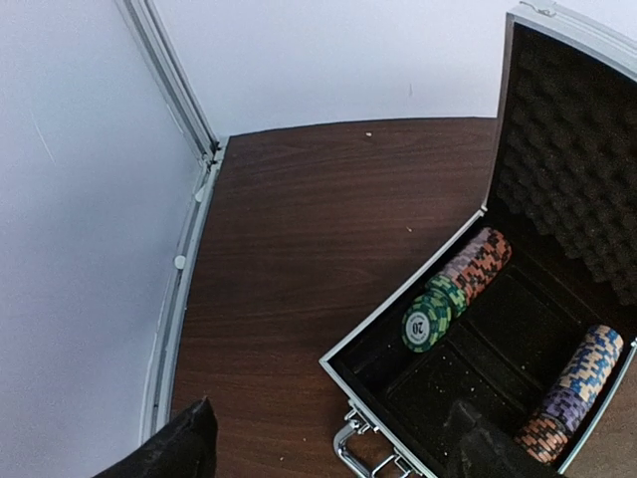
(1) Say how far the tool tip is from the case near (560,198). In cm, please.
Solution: 23.4 cm
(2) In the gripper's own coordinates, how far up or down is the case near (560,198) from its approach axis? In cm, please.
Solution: up 3.4 cm
